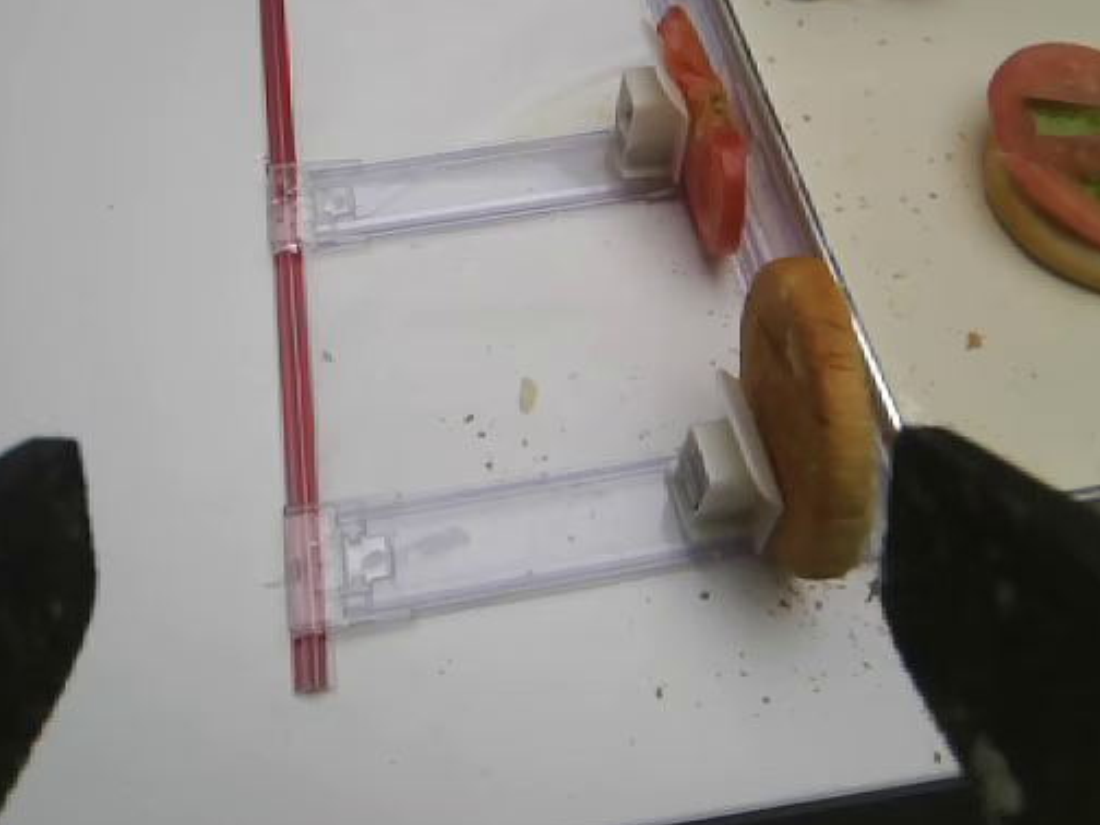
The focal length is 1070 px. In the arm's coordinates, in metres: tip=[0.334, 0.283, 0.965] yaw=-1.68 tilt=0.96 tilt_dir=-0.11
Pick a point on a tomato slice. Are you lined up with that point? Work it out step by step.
Tomato slice: at (1055, 169)
Where the gripper would land if it went straight down: (481, 781)
Offset right in the picture: about 0.201 m
Offset up in the picture: about 0.187 m
Picture right, in the arm's axes = (cos(yaw), sin(yaw)) = (cos(-1.68), sin(-1.68)) = (-0.109, -0.994)
Picture up, in the arm's axes = (-sin(yaw), cos(yaw)) = (0.994, -0.109)
Move = offset right * picture right + offset up * picture up = 0.201 * (-0.109, -0.994) + 0.187 * (0.994, -0.109) = (0.164, -0.220) m
Target = tip + move = (0.334, 0.283) + (0.164, -0.220) = (0.498, 0.063) m
Length of the move = sqrt(0.164^2 + (-0.220)^2) = 0.274 m
Lined up (within 0.02 m)? 0.274 >= 0.02, so no
